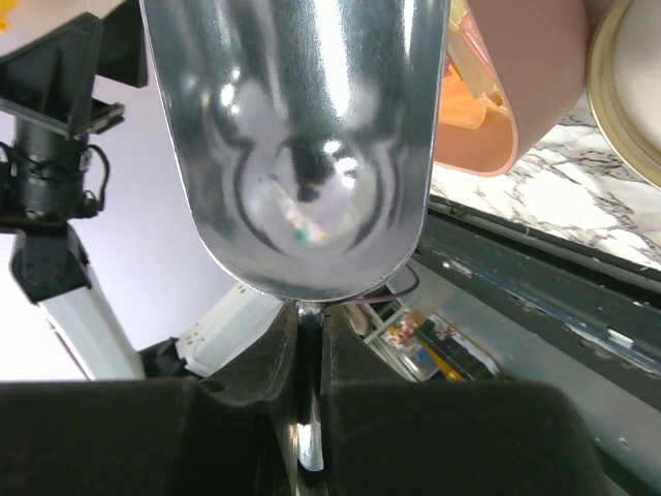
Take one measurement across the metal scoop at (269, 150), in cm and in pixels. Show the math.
Physical size ≈ 5.7 cm
Endpoints: (176, 150), (432, 150)
Apparent size = 432 − 176 = 256 px
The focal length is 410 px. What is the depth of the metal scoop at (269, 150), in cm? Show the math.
Distance = focal length × physical size / apparent size = 410 × 5.7 / 256 = 9.1 cm
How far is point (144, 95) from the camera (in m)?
0.702
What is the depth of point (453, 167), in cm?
18.8
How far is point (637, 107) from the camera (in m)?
0.140
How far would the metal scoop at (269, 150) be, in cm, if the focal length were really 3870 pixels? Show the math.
Distance = focal length × physical size / apparent size = 3870 × 5.7 / 256 = 86.2 cm
